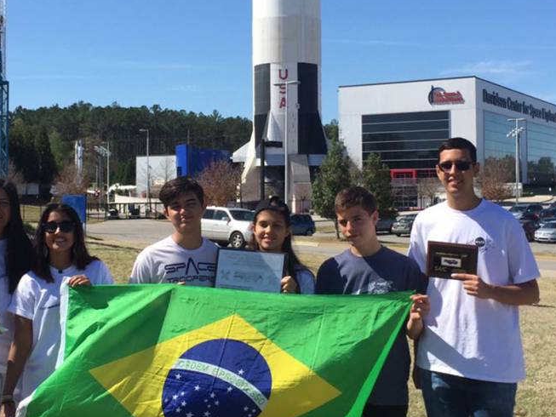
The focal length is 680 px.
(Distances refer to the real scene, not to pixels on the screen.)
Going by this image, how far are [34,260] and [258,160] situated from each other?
217ft

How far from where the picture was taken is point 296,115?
220 feet

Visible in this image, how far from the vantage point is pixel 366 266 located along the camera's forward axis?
13.1ft

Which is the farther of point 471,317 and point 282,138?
point 282,138

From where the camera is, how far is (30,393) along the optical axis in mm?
3866

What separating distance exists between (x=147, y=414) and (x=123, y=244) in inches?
964

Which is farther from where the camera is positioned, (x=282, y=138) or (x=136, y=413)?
(x=282, y=138)

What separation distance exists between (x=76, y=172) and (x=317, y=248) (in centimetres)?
4281

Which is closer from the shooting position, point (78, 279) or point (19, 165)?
point (78, 279)

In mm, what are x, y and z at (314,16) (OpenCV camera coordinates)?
(3570, -18806, 66714)

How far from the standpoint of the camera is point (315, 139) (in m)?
69.5

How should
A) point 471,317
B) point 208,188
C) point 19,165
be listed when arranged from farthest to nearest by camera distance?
point 19,165 → point 208,188 → point 471,317

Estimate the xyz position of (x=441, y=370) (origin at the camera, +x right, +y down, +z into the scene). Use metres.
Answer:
(0.90, 0.89, 3.78)

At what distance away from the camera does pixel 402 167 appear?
8004 centimetres

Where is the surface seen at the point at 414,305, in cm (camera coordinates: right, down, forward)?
(76, 54, 382)

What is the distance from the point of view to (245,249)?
3.99 m

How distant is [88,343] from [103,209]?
7364cm

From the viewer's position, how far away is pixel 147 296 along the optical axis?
155 inches

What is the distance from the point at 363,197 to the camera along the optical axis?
13.1 ft

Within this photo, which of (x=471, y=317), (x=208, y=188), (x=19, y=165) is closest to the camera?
(x=471, y=317)

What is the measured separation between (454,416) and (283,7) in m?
64.8

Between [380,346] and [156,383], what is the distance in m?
1.27

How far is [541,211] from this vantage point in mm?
50231
